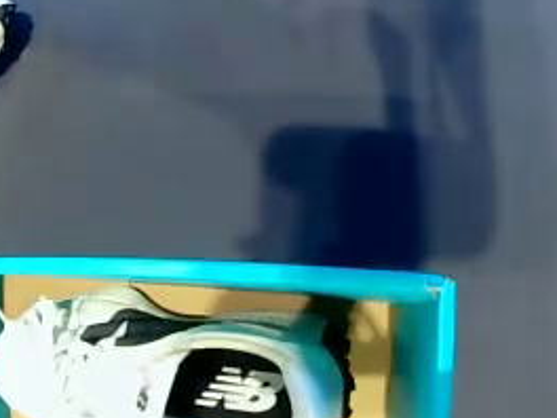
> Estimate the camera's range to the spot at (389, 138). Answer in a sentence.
From the viewpoint of this photo, the spot at (389, 138) is 34.7 cm away.
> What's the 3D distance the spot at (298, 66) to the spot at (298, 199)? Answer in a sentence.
distance from the spot at (298, 66) to the spot at (298, 199) is roughly 11.5 cm
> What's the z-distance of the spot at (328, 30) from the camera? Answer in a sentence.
From the viewpoint of this photo, the spot at (328, 30) is 36.8 cm away.
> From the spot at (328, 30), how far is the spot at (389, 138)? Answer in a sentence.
In the real scene, the spot at (328, 30) and the spot at (389, 138) are separated by 11.2 cm, point to point.
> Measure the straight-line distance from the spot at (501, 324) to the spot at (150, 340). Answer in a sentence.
The Euclidean distance from the spot at (501, 324) to the spot at (150, 340) measures 26.3 cm.
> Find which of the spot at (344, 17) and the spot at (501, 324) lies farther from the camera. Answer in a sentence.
When the spot at (344, 17) and the spot at (501, 324) are compared by camera distance, the farther is the spot at (344, 17).
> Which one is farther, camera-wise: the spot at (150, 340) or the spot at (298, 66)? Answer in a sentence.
Checking the spot at (150, 340) against the spot at (298, 66), the farther from the camera turns out to be the spot at (298, 66).
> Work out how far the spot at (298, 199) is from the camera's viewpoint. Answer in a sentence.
The camera's distance to the spot at (298, 199) comes out to 34.7 cm.
